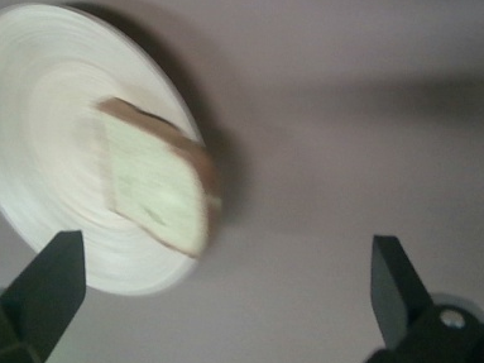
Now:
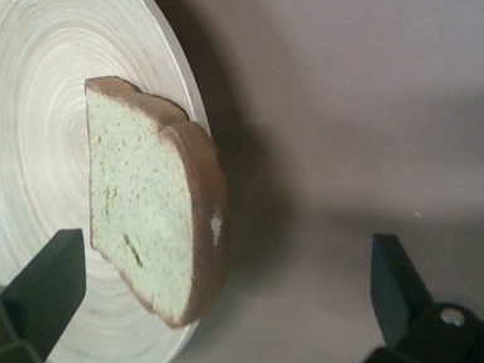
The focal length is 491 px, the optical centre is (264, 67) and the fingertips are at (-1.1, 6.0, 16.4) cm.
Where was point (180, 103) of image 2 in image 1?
[176, 123]
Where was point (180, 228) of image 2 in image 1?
[194, 205]
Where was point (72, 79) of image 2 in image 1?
[75, 96]
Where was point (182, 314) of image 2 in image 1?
[200, 250]
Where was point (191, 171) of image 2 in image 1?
[200, 175]
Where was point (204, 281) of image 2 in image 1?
[211, 231]
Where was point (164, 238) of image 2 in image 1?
[182, 210]
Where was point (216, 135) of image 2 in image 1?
[208, 147]
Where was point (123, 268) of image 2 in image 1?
[145, 225]
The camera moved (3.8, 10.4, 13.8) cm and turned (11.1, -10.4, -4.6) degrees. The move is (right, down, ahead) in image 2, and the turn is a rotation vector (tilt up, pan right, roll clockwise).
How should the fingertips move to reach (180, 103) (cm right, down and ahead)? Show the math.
In image 1: (176, 123)
Lens distortion: small
Without the rotation = (176, 123) rotated by (-11.1, 10.4, 4.6) degrees = (256, 217)
Disparity in y = 217 - 103 = 114 px
Pixels from centre = 217 - 67 = 150 px
Depth = (focal length * move down - pixels from centre * move ahead) / disparity = (491 * 10.4 - 150 * 13.8) / 114 = (5106.4 - 2070) / 114 = 3036.4 / 114 = 26.6 cm
Right of the camera = (x - centre x) * depth / focal length = (180 - 264) * 26.6 / 491 = -4.6 cm
Down from the camera = (y - centre y) * depth / focal length = (103 - 67) * 26.6 / 491 = 2.0 cm
Offset = (right, down, depth) - fingertips = (-4.6, 2.0, 26.6) - (-1.1, 6.0, 16.4) = (-3.5, -4.0, 10.2) cm
Between the fingers? no
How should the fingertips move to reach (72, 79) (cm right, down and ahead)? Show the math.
In image 1: (75, 96)
Lens distortion: small
Without the rotation = (75, 96) rotated by (-11.1, 10.4, 4.6) degrees = (163, 178)
Disparity in y = 178 - 79 = 99 px
Pixels from centre = 178 - 67 = 111 px
Depth = (focal length * move down - pixels from centre * move ahead) / disparity = (491 * 10.4 - 111 * 13.8) / 99 = (5106.4 - 1531.8) / 99 = 3574.6 / 99 = 36.1 cm
Right of the camera = (x - centre x) * depth / focal length = (72 - 264) * 36.1 / 491 = -14.1 cm
Down from the camera = (y - centre y) * depth / focal length = (79 - 67) * 36.1 / 491 = 0.9 cm
Offset = (right, down, depth) - fingertips = (-14.1, 0.9, 36.1) - (-1.1, 6.0, 16.4) = (-13.0, -5.1, 19.7) cm
Between the fingers? no
